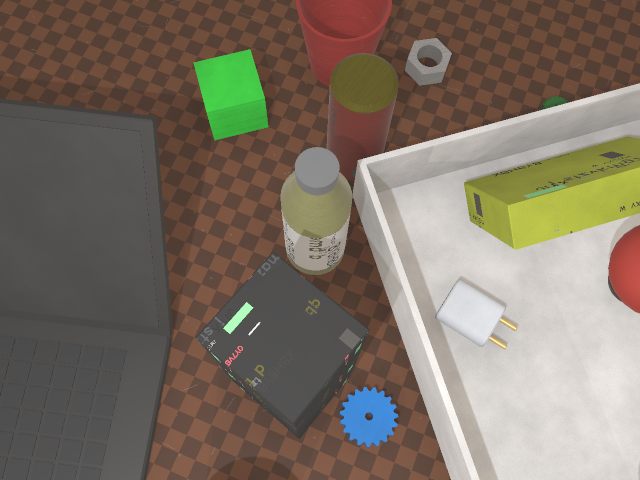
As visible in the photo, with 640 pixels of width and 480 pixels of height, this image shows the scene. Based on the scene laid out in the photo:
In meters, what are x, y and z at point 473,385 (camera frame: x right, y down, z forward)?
(0.130, 0.123, 0.568)

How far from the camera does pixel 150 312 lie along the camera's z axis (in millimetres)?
553

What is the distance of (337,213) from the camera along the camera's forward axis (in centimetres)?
48.3

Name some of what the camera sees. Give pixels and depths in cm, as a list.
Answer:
- cube [232, 94]: 59.9 cm
- can [360, 109]: 50.7 cm

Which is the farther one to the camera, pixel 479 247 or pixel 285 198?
pixel 479 247

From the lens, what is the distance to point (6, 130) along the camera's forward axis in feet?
1.512

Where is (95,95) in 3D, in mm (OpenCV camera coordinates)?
(-220, -142, 657)

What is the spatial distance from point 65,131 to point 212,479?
11.61 inches

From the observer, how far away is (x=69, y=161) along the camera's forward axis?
0.471 metres

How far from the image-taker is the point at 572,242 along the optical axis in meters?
0.611

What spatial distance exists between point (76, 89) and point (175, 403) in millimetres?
324

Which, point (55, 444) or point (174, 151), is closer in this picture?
point (55, 444)

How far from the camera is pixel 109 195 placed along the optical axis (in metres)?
0.486

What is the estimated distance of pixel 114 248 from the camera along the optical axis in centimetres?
51.5

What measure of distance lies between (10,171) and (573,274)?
1.551 feet

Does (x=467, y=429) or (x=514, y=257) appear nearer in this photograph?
(x=467, y=429)

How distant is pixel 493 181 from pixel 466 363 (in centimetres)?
16.0

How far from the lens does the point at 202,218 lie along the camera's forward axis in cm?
61.7
